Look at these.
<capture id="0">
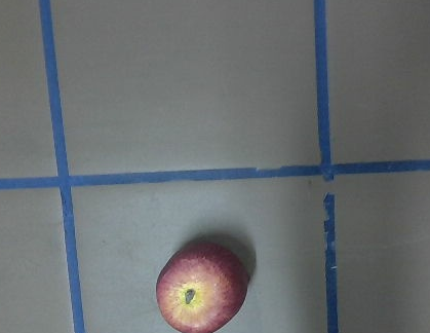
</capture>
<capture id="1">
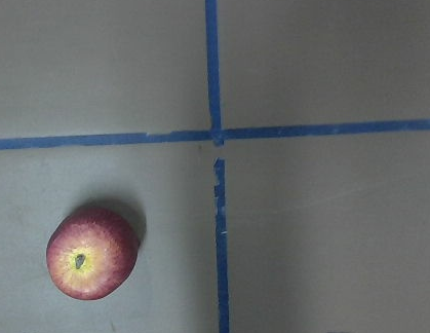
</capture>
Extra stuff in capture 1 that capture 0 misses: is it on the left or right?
right
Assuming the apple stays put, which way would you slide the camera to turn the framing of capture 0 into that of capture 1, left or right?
right
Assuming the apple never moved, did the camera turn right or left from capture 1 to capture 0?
left
